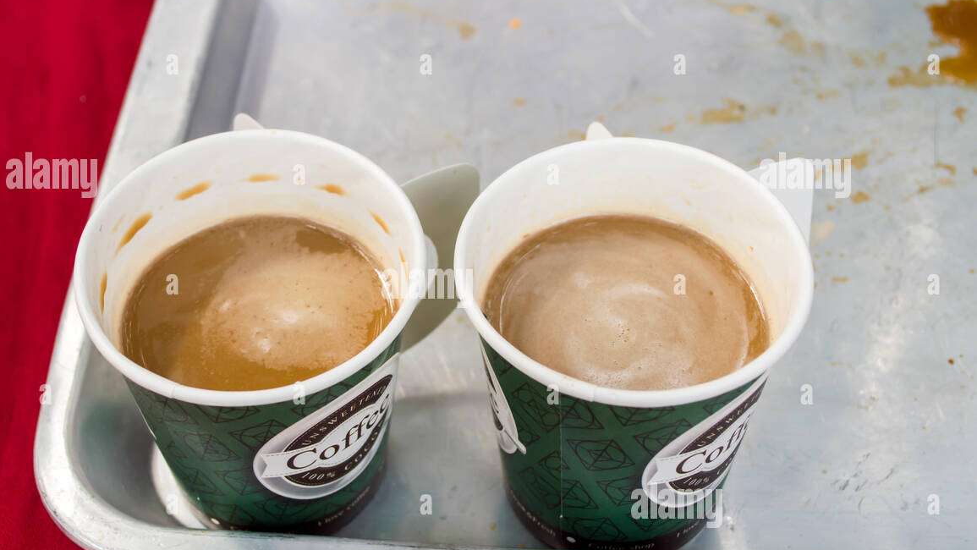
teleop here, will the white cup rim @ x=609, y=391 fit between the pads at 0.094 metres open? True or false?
true
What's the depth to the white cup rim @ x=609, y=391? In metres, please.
approx. 0.280 metres
